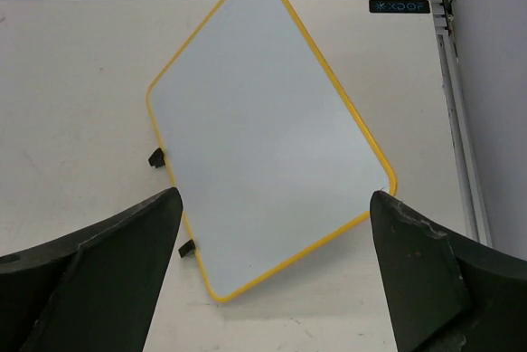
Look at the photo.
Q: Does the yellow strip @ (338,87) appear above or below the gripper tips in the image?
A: above
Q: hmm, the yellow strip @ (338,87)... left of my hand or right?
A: right
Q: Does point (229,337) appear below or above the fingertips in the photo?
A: below
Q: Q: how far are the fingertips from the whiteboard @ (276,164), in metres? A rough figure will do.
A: roughly 0.25 metres
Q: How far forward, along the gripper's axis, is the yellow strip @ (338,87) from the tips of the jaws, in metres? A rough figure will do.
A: roughly 0.20 metres
